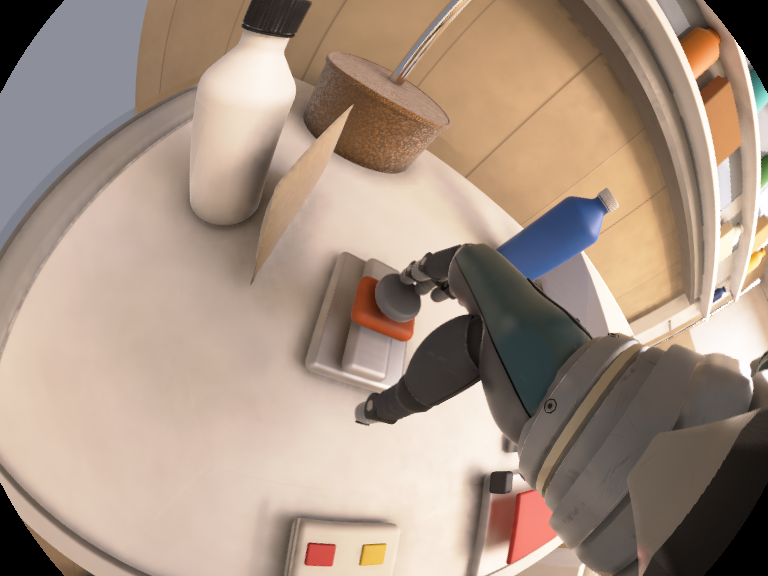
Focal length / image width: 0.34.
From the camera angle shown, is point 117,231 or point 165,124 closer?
point 117,231

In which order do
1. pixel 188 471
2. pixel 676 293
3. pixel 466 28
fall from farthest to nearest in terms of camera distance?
pixel 676 293 > pixel 466 28 > pixel 188 471

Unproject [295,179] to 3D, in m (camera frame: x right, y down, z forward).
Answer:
(-0.058, -0.071, 0.152)

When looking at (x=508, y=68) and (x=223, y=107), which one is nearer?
(x=223, y=107)

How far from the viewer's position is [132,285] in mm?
154

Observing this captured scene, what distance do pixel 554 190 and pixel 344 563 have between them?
3.383 feet

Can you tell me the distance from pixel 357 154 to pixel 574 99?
2.210ft

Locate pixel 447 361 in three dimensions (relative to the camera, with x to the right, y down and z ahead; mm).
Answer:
(25, 28, 96)

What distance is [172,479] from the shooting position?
0.360 feet

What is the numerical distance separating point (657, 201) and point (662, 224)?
0.16m

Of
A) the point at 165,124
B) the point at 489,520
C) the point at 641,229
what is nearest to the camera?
the point at 489,520

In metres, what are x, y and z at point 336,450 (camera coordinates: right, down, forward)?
(-0.042, 0.143, 0.194)

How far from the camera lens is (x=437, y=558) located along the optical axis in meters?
0.17

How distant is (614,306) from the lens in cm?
65.4

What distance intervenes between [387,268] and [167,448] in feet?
0.90

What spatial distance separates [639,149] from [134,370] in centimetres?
123.8

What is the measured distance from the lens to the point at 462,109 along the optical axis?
0.59 meters

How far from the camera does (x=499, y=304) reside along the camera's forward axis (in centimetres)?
8.8

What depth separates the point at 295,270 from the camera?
256mm

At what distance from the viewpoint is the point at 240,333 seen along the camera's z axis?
19.9 centimetres

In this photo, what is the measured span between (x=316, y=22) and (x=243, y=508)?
923 millimetres

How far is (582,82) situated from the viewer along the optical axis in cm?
40.5

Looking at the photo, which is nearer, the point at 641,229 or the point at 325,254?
the point at 325,254
